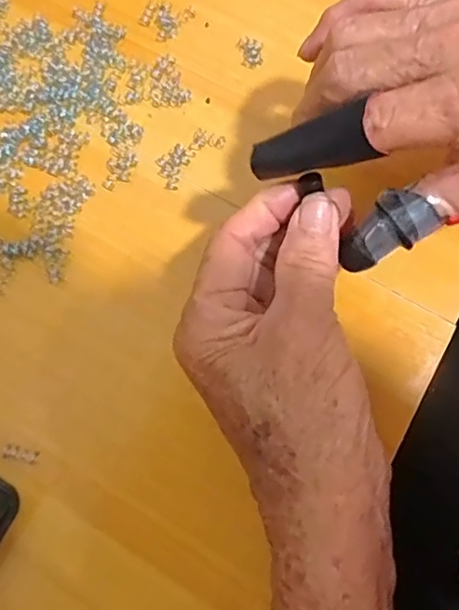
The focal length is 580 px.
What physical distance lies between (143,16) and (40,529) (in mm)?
279

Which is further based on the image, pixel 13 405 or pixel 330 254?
pixel 13 405

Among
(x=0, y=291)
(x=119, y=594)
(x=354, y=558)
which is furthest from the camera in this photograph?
(x=0, y=291)

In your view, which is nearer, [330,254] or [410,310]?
[330,254]

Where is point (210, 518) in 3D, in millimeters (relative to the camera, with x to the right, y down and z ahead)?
(-8, 94, 277)

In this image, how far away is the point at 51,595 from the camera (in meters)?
0.273

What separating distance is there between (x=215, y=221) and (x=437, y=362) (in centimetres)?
13.1

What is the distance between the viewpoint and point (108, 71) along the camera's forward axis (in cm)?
32.4

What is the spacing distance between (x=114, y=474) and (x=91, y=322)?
2.87 inches

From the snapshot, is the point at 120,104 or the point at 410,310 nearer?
the point at 410,310

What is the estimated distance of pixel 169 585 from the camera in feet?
0.888

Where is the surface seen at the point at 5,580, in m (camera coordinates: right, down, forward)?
(-0.097, 0.118, 0.277)

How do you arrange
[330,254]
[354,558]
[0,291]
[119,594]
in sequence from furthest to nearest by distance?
[0,291] > [119,594] > [330,254] > [354,558]

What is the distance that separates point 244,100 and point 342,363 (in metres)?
0.180

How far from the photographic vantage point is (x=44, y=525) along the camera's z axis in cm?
28.1

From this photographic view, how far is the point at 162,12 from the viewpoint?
330 millimetres

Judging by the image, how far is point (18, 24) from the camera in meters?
0.335

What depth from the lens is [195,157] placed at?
0.312 meters

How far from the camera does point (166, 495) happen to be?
281 millimetres

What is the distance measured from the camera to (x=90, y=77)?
1.061ft

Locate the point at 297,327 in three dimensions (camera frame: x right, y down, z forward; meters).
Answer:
(0.024, 0.007, 0.202)

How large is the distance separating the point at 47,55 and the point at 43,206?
96 millimetres

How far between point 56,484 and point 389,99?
223mm
